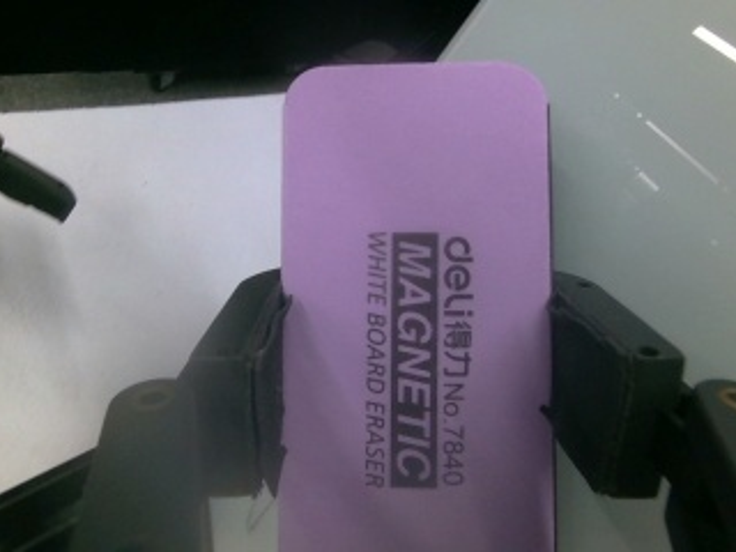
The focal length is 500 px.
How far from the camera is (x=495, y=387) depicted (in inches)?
3.45

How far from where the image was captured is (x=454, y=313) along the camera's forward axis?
8.9 cm

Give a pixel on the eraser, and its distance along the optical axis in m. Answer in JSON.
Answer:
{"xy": [415, 286], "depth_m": 0.089}

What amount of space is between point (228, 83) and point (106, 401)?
141.4 centimetres

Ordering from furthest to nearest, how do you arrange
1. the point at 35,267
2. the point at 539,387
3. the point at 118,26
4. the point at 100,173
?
the point at 118,26 > the point at 100,173 > the point at 35,267 > the point at 539,387

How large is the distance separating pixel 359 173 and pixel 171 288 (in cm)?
25.8

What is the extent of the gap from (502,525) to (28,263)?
0.320m

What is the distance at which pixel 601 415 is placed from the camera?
2.91 inches

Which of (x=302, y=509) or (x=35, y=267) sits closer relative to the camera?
(x=302, y=509)

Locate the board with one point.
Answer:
(709,173)

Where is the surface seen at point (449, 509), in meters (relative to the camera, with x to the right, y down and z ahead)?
(0.014, 0.041, 0.088)

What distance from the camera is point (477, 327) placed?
0.289ft

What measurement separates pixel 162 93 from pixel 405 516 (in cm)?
154.6

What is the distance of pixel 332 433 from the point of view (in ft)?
0.296

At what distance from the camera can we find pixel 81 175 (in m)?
0.352

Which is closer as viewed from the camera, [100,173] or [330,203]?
[330,203]

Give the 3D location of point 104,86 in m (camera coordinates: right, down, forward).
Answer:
(-0.717, -0.517, 1.352)

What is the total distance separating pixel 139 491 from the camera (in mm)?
53

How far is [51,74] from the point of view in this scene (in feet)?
4.323
